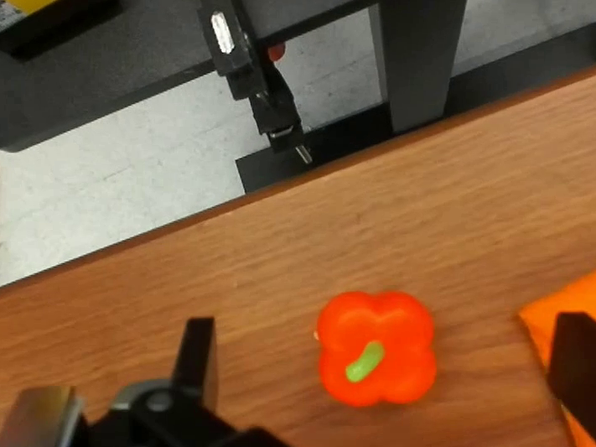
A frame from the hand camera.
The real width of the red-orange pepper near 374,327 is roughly 0.041 m.
